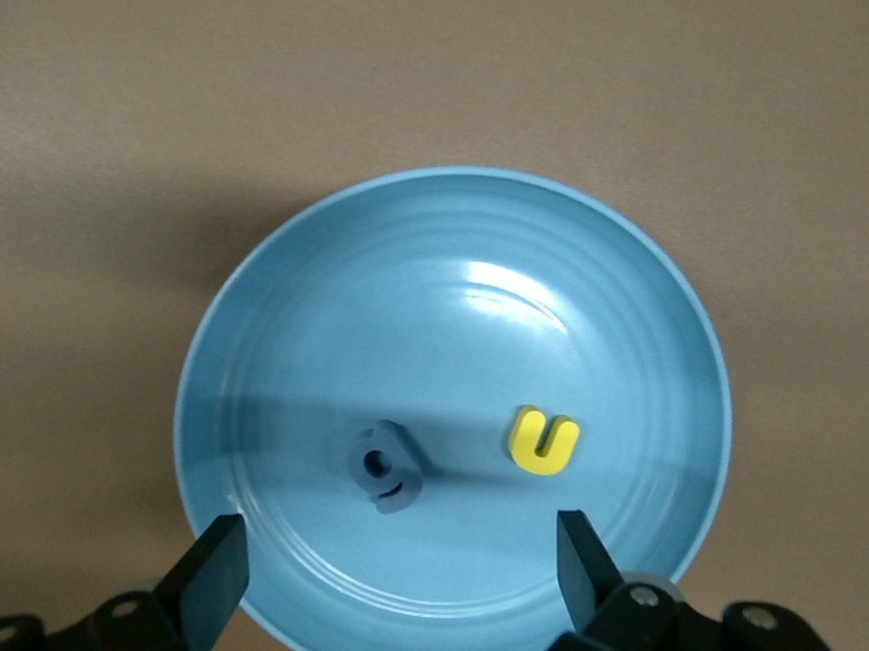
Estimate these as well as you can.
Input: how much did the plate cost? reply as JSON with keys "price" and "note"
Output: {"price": null, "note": "can't tell the price from a photo"}
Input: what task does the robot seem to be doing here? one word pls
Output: Picking
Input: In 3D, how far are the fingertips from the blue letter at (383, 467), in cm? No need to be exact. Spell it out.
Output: Four centimetres.
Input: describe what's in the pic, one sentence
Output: A round light blue plate on a brown surface holds a yellow U-shaped piece and a small blue piece with a hole in it, with two black gripper fingers at the bottom of the view.
